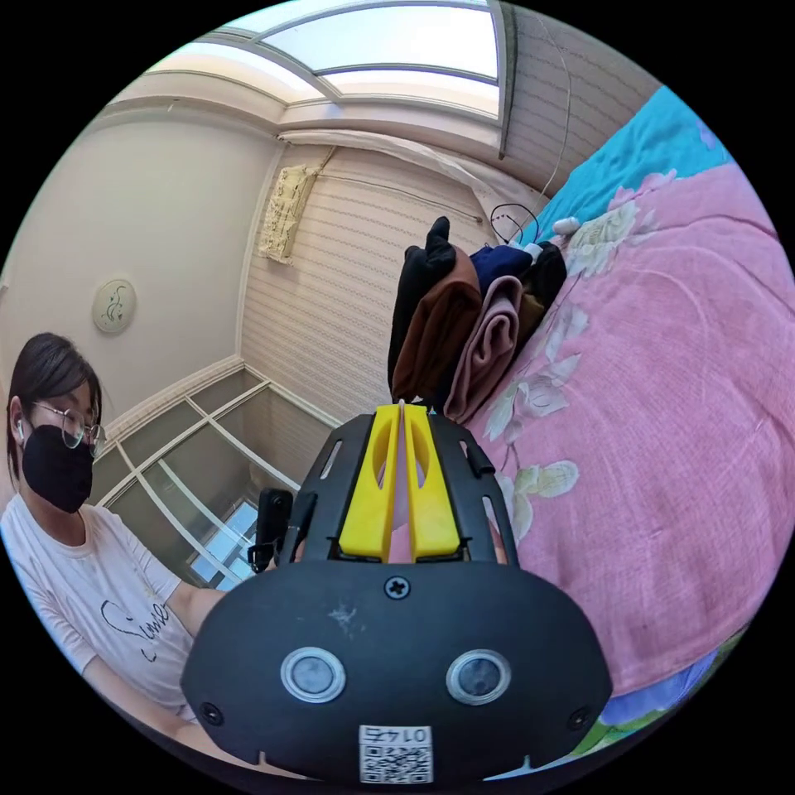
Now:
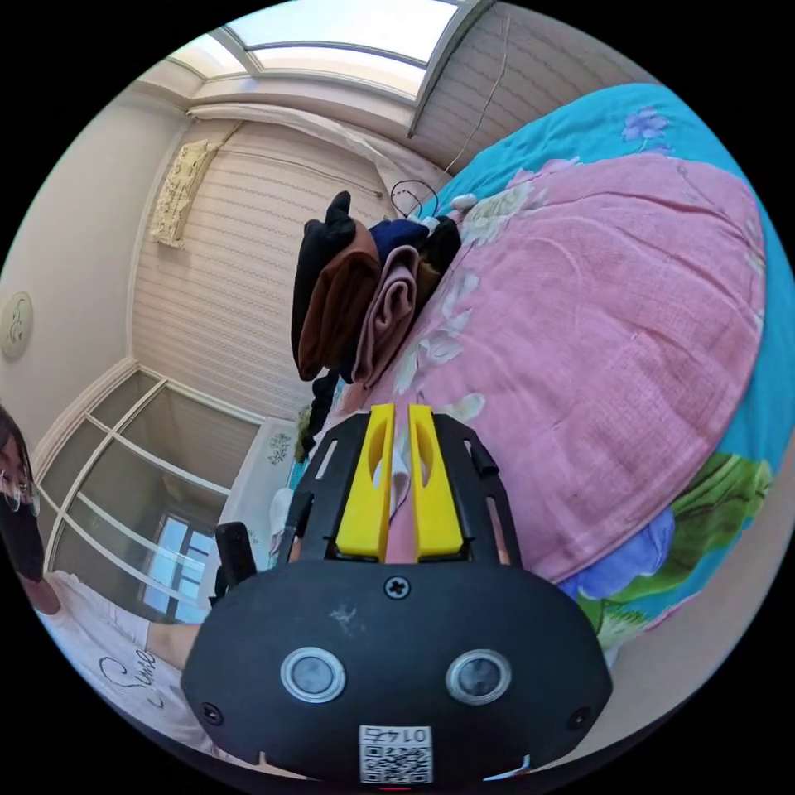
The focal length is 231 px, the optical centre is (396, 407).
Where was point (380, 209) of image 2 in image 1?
[481, 234]
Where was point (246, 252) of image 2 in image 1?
[352, 274]
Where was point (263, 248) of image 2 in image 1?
[368, 272]
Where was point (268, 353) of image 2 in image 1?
[369, 370]
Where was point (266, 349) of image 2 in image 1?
[367, 367]
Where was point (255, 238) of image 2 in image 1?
[360, 262]
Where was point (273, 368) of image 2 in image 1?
[372, 385]
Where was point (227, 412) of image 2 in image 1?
[322, 420]
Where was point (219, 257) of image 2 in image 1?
[326, 277]
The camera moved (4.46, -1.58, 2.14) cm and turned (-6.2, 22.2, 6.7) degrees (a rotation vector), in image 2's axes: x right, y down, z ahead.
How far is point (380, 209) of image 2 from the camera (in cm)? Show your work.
Match in image 1: (481, 234)
Lens distortion: too large to triangulate
Depth ≈ 164.2 cm
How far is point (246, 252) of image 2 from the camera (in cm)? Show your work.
Match in image 1: (352, 274)
Lens distortion: too large to triangulate
Depth ≈ 168.8 cm
